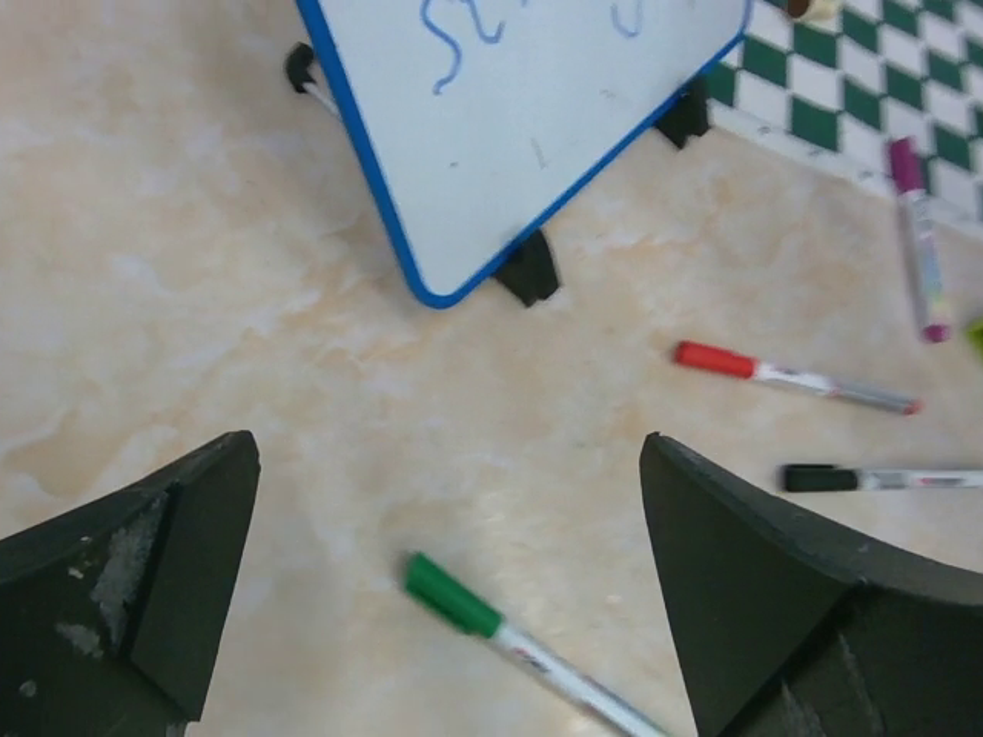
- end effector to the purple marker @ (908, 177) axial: 27.4 centimeters
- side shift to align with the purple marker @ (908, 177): right 29.0 centimeters
